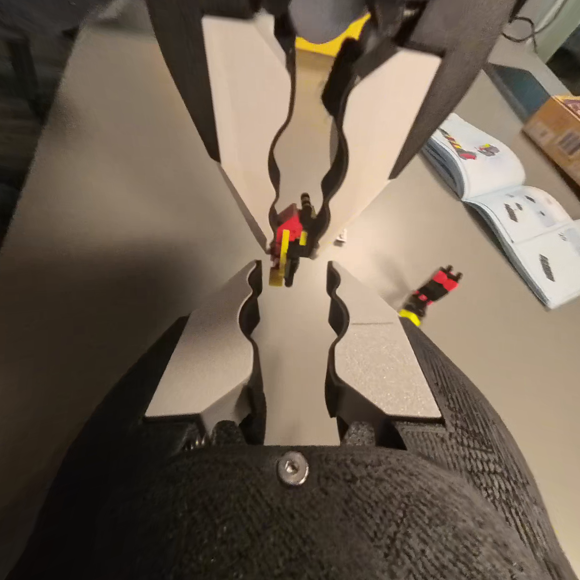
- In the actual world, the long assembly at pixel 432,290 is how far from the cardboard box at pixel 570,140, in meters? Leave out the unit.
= 0.336
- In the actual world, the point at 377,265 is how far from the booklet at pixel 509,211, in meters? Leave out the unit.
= 0.169
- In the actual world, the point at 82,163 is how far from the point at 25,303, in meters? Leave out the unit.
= 0.124
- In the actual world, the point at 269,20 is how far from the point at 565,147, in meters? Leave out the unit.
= 0.456
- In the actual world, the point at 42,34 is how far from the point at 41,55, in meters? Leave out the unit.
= 1.701
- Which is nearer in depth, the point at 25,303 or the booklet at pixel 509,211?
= point at 25,303
